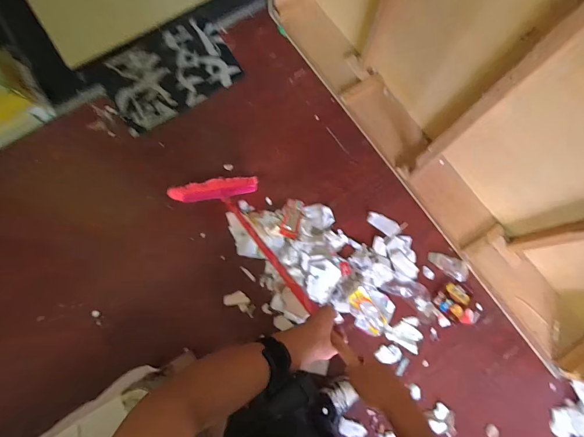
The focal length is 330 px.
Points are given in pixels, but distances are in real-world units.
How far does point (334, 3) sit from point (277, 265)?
1.397m

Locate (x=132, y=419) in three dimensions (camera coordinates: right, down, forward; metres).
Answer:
(-0.157, 0.198, 0.328)

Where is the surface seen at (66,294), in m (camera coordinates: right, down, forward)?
(-0.877, 0.297, 1.293)

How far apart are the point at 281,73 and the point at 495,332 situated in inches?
56.79

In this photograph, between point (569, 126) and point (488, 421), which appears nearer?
point (569, 126)

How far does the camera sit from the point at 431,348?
51.14 inches

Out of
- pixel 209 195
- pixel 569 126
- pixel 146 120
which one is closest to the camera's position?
pixel 569 126

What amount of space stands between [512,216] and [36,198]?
184.6cm

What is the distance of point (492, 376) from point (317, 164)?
3.562 ft

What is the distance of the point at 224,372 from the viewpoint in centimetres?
43.2

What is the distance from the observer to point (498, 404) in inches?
49.88

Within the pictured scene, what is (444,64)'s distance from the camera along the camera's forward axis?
3.815 ft

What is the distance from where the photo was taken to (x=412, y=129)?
1.458 m

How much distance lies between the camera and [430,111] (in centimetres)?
133.4

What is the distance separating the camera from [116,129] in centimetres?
147.6

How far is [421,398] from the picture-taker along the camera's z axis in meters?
1.261

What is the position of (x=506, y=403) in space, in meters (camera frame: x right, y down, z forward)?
(0.815, 0.705, 1.268)

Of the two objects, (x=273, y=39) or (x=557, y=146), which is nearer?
(x=557, y=146)

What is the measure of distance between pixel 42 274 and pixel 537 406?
1936 mm

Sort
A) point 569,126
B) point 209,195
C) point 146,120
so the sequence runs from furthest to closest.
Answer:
1. point 146,120
2. point 209,195
3. point 569,126

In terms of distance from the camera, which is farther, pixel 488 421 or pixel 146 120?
pixel 146 120

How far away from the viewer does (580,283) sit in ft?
3.874

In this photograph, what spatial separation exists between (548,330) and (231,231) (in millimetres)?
1291
